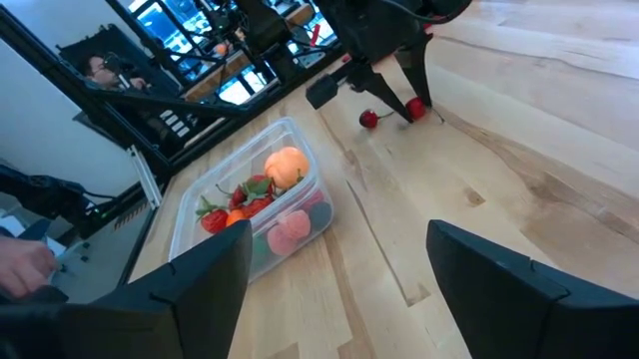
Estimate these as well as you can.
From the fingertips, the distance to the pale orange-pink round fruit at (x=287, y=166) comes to 26.7 cm.
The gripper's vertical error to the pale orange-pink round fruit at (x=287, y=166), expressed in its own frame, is 6.1 cm down.
